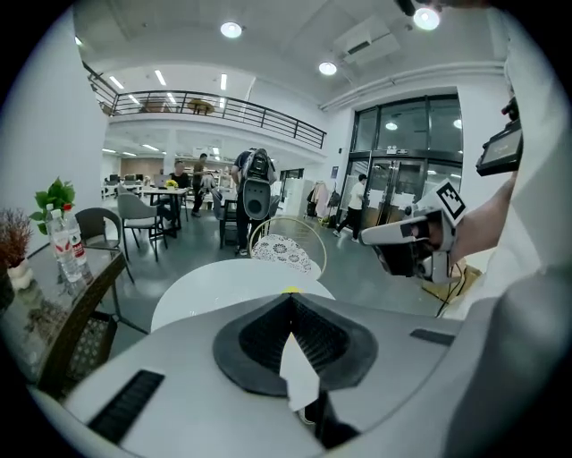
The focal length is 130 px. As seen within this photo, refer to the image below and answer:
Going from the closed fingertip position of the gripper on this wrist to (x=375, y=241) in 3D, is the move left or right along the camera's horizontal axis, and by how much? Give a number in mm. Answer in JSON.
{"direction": "right", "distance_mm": 122}

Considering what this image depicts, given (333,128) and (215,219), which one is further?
(333,128)

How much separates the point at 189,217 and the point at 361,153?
5.466 m

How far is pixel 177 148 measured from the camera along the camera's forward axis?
3049 mm

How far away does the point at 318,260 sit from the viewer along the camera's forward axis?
218.0 cm

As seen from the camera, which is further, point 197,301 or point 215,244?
point 215,244

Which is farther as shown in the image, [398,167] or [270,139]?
[270,139]

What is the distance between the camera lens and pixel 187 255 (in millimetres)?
1523

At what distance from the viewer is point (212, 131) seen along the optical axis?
3076mm

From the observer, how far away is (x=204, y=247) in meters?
1.824

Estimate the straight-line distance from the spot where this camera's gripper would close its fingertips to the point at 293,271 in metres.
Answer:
0.426

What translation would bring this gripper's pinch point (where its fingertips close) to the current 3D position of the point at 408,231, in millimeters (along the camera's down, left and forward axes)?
(-48, -163, 44)

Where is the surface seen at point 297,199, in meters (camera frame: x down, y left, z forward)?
(-1.134, -0.359, 5.441)

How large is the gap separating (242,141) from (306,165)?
2947 millimetres

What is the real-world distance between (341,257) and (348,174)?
3.492 metres

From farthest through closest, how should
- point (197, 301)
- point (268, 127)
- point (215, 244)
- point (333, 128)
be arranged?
point (333, 128) > point (268, 127) > point (215, 244) > point (197, 301)

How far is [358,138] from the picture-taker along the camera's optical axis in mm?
4001

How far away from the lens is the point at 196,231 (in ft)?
7.436

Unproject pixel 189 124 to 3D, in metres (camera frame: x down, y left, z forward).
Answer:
(-2.865, 2.766, 2.692)

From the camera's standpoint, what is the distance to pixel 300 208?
533.4 centimetres

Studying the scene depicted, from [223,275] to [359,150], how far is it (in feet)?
17.574

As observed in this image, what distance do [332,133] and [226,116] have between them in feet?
12.728

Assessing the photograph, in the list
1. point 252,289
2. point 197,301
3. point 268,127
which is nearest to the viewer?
point 197,301

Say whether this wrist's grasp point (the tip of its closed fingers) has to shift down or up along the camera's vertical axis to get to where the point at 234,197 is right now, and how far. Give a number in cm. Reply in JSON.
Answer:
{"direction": "up", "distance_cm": 48.1}

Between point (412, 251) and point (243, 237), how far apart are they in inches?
69.42

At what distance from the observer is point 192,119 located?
265.2cm

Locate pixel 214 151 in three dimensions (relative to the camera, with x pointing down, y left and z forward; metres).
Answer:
(-2.652, 2.562, 3.999)
